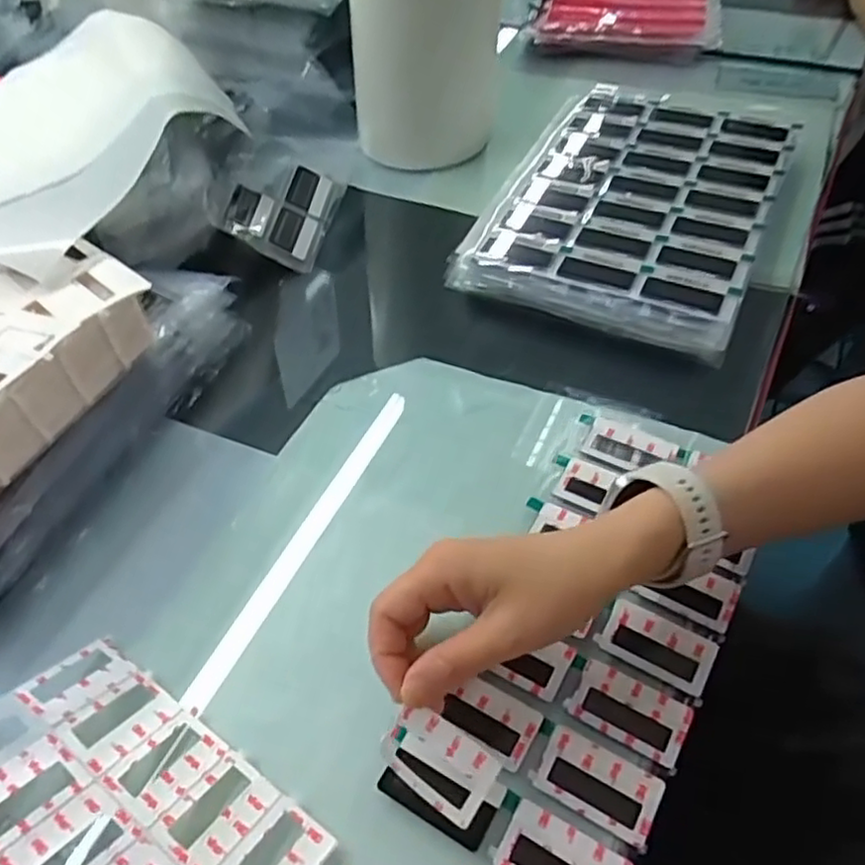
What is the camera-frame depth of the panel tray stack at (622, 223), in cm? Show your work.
Edges: (456, 249), (734, 330)
Actual size across the view: about 24.0 cm
Size in the image = sqrt((734 - 456)^2 + (330 - 249)^2) = 290 px
Focal length: about 680 px
Depth = focal length * actual size / size in the image = 680 * 24.0 / 290 = 56.3 cm
